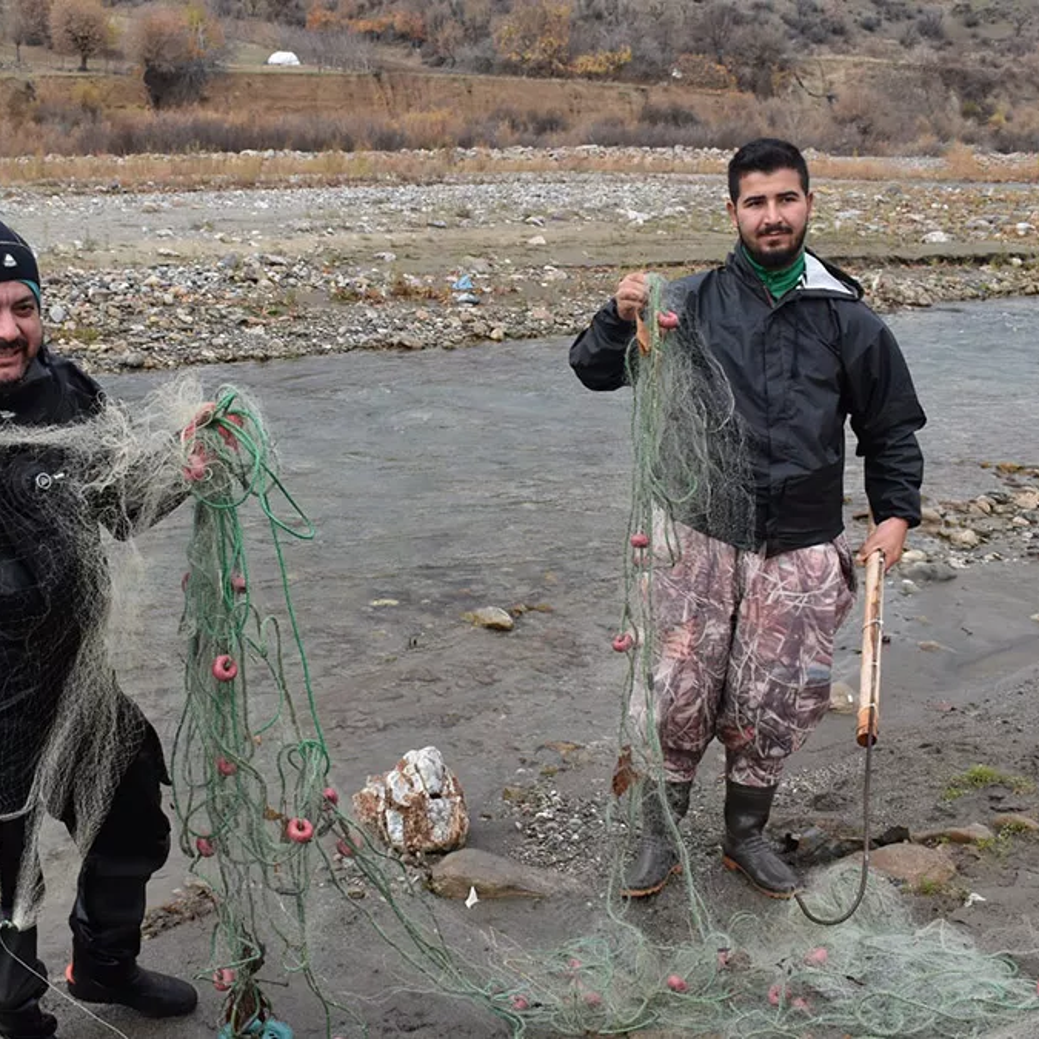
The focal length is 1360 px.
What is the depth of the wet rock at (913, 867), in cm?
416.4
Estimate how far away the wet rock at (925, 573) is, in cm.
728.5
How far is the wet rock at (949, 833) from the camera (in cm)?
439.8
